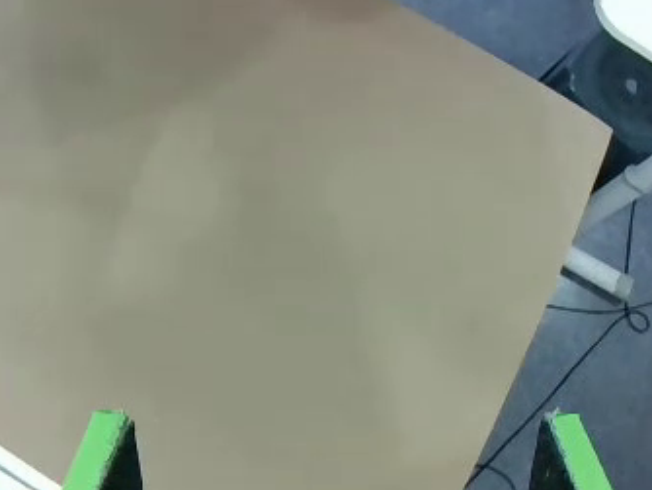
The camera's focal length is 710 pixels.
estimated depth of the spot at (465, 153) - 71cm
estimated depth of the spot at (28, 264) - 62cm
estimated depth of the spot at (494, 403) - 65cm
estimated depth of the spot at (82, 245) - 63cm
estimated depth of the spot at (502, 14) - 184cm
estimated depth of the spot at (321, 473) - 61cm
